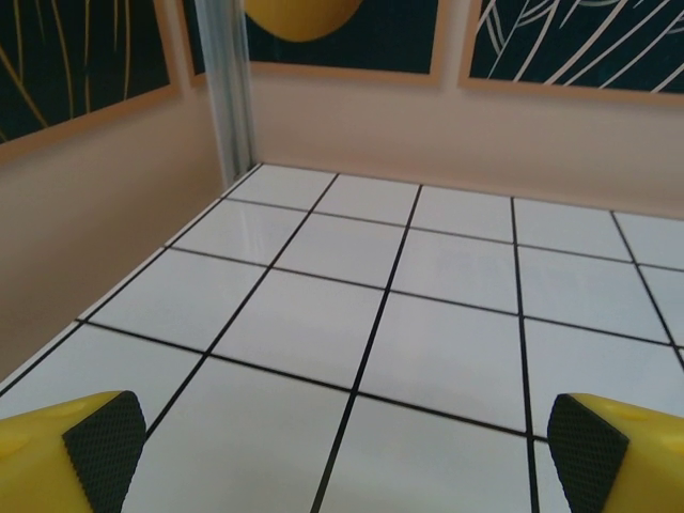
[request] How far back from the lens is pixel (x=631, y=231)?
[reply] about 40.8 cm
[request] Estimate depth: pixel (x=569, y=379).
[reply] about 26.1 cm
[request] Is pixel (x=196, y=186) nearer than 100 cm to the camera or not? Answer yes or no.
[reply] yes
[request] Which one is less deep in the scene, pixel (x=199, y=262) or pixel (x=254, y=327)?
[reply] pixel (x=254, y=327)
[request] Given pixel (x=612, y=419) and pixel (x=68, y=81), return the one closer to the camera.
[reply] pixel (x=612, y=419)
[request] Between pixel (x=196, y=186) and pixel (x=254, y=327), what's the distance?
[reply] about 24.5 cm
